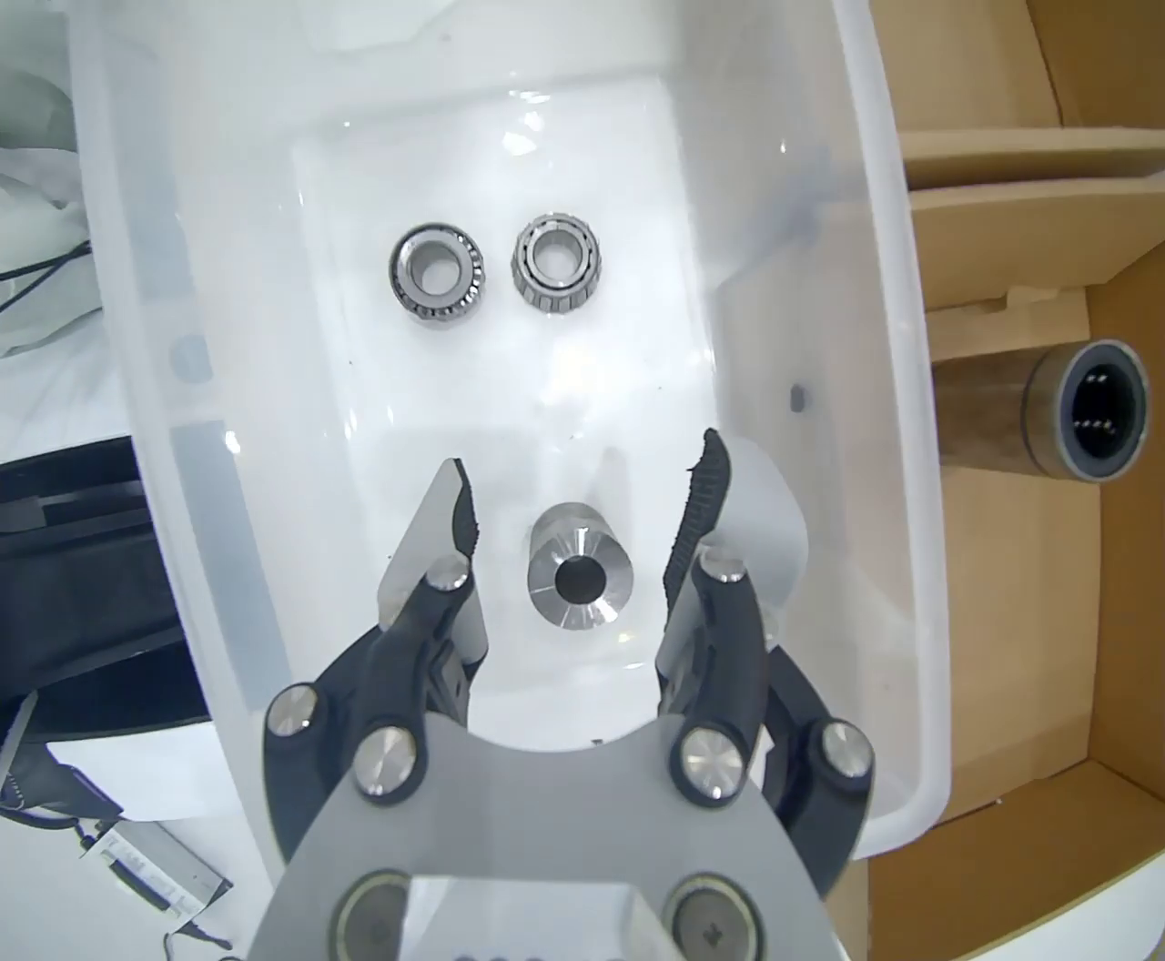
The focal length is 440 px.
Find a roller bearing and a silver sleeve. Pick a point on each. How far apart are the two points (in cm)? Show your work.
Roller bearing: at (438, 273), depth ~ 18.5 cm
Silver sleeve: at (581, 578), depth ~ 15.2 cm
Offset across the image ~ 13.5 cm
Depth offset = 18.5 - 15.2 = 3.3 cm
Straight-line distance = sqrt(offset across the image**2 + depth offset**2) = sqrt(13.5**2 + 3.3**2) = 13.9 cm
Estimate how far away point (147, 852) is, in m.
0.685
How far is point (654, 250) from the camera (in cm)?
19.1
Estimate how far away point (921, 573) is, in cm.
11.1
